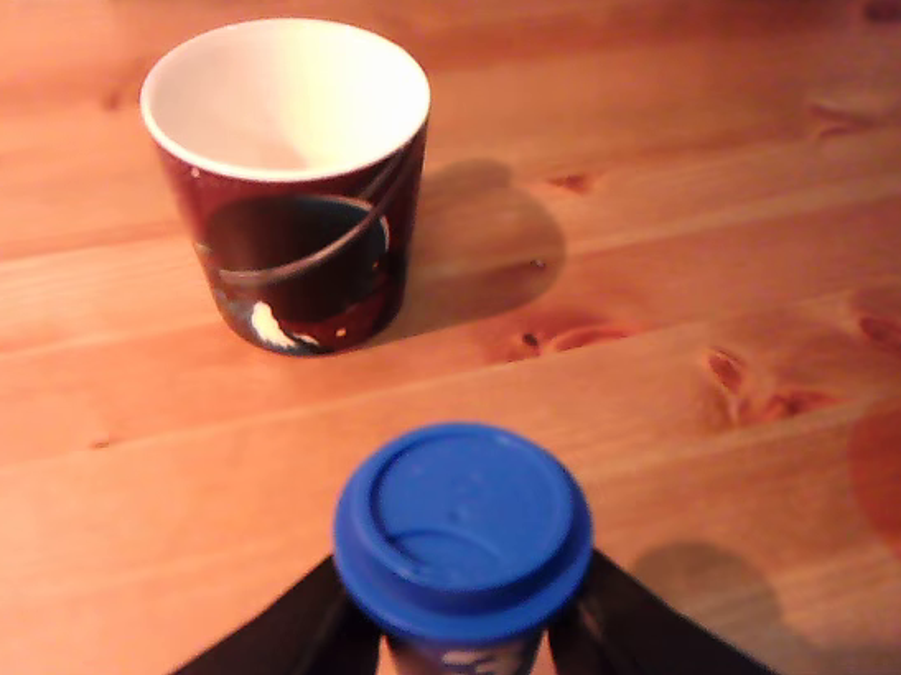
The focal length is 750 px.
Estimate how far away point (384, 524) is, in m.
0.098
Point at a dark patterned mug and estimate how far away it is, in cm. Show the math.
Pixel: (287, 124)
Edge pixels: (254, 21), (376, 330)
Apparent size = sqrt((376 - 254)^2 + (330 - 21)^2) = 332 px
Physical size ≈ 10.6 cm
Distance from the camera = focal length * physical size / apparent size = 750 * 10.6 / 332 = 23.9 cm
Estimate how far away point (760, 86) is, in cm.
38.3
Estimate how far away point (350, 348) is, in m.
0.259
